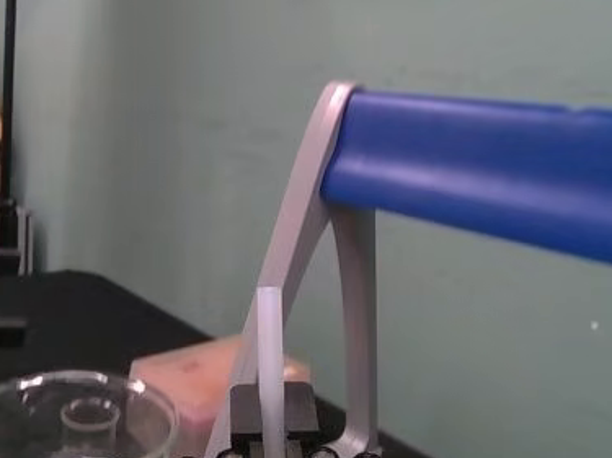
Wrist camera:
distance from camera to point 123,136: 133 cm
point 128,184 depth estimate: 134 cm
point 407,429 depth value: 88 cm
